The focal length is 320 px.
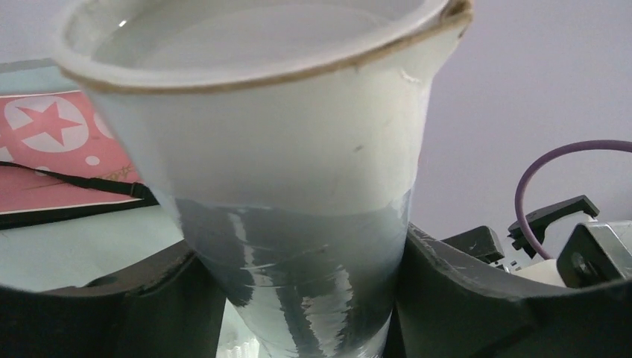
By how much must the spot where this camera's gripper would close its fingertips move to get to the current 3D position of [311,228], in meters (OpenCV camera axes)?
(0.001, -0.006, -0.074)

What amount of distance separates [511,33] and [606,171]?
30.6cm

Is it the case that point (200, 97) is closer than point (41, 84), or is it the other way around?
point (200, 97)

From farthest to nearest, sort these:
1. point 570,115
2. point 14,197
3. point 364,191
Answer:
point 570,115 → point 14,197 → point 364,191

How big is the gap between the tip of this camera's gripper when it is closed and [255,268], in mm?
66

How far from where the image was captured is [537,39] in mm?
555

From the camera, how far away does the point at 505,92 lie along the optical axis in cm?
60.7

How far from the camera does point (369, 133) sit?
0.213ft

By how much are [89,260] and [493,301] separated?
19.48 inches

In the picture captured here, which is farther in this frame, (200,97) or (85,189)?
(85,189)

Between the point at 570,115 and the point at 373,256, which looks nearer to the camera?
the point at 373,256

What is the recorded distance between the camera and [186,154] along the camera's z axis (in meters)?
0.06

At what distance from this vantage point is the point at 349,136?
0.06 m

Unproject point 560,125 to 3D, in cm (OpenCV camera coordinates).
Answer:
(45.1, -10.1, 59.0)

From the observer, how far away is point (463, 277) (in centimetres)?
7.7

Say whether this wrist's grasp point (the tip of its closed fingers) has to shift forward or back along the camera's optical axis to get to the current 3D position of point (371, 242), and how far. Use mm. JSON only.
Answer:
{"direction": "back", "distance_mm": 61}

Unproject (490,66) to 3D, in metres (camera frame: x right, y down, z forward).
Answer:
(0.326, -0.213, 0.600)

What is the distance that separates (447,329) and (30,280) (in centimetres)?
47.1

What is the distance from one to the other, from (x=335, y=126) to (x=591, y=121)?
71.1 cm

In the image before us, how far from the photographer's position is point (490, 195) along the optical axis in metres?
0.70

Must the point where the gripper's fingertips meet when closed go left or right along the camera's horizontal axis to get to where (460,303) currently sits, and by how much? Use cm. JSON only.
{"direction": "right", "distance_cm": 3.6}

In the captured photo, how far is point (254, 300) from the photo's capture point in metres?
0.10

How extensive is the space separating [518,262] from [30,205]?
66.5 centimetres

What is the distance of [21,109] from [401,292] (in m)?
0.58

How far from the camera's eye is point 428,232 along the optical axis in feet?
2.65

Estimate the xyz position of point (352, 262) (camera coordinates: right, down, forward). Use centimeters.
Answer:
(1.0, 2.3, 8.9)

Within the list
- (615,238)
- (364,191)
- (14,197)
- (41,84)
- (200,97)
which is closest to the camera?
(200,97)
